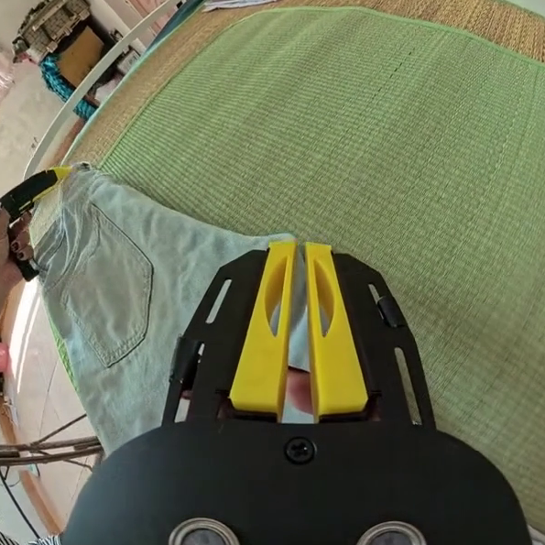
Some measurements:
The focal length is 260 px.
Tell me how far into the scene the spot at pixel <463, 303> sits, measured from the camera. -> 6.5 in
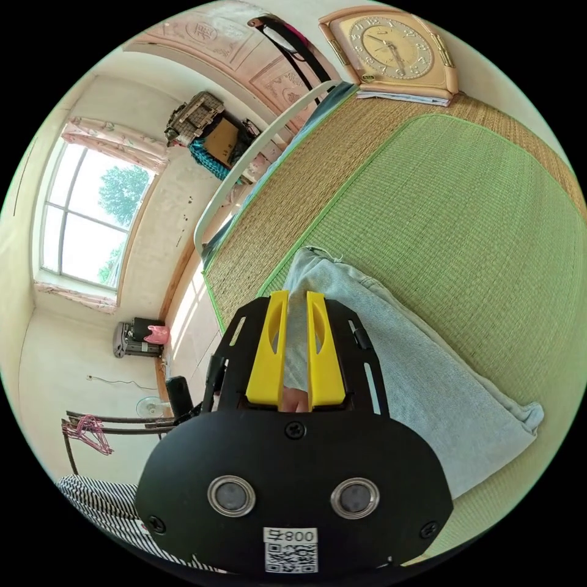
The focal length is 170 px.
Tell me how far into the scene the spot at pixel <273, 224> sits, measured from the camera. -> 16.6 in
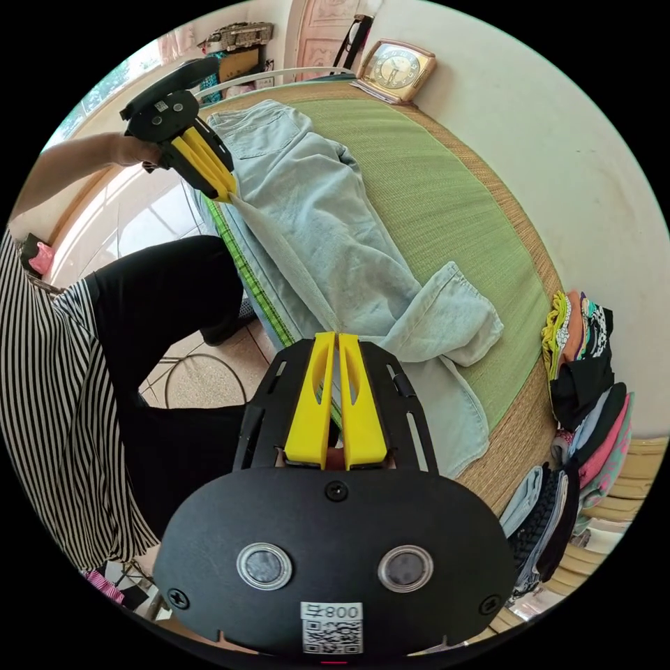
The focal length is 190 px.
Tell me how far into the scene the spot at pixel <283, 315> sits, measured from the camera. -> 10.8 in
